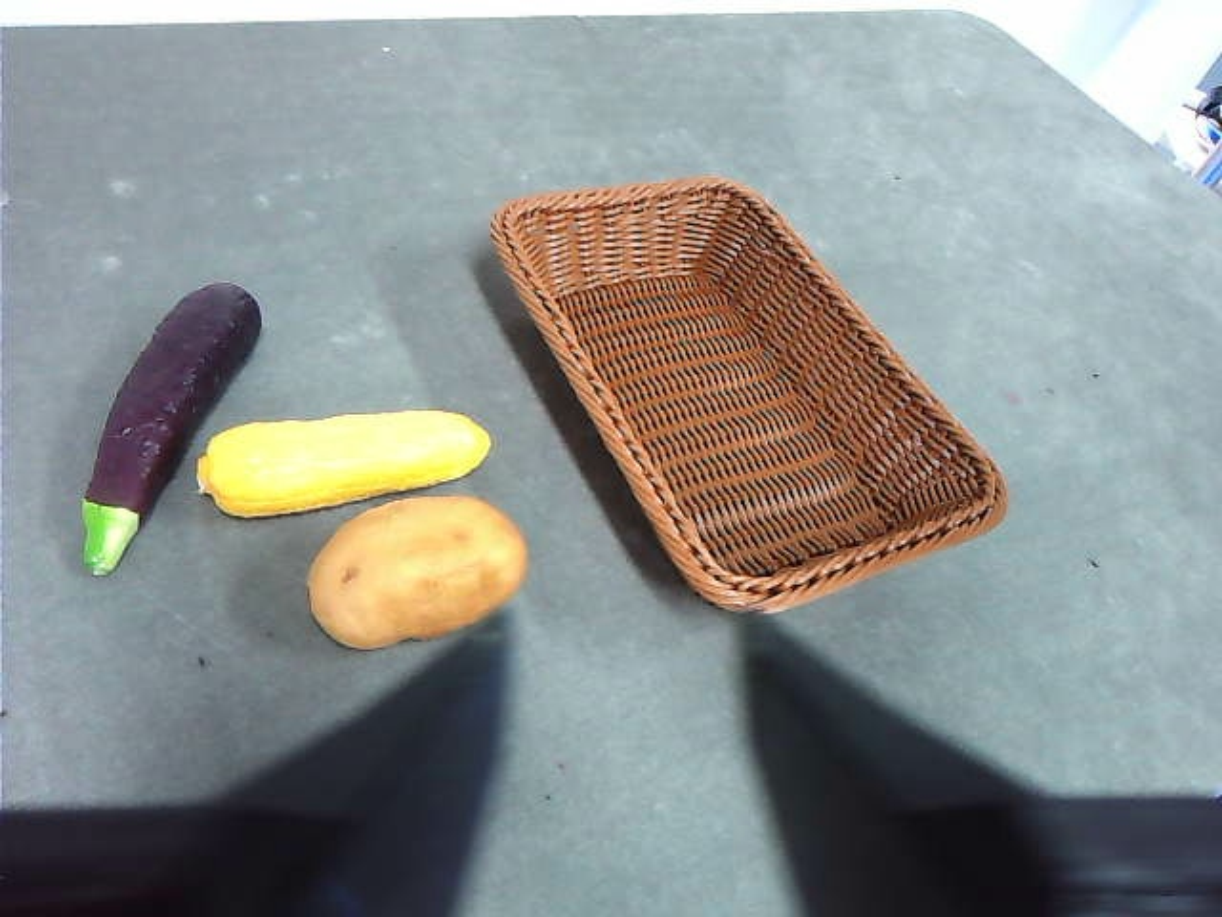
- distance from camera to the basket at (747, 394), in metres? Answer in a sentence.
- The depth of the basket at (747, 394) is 0.528 m.
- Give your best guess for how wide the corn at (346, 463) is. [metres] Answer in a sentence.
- The real-world width of the corn at (346, 463) is close to 0.042 m.
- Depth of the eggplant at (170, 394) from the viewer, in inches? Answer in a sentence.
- From the viewpoint of this photo, the eggplant at (170, 394) is 16.0 in away.
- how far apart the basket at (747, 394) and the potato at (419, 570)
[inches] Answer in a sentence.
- The segment joining the basket at (747, 394) and the potato at (419, 570) has a length of 9.8 in.
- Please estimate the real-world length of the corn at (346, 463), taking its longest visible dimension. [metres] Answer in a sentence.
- Measured end to end, the corn at (346, 463) is approximately 0.134 m.
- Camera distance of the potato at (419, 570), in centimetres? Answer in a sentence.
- The estimated depth of the potato at (419, 570) from the camera is 35.6 cm.
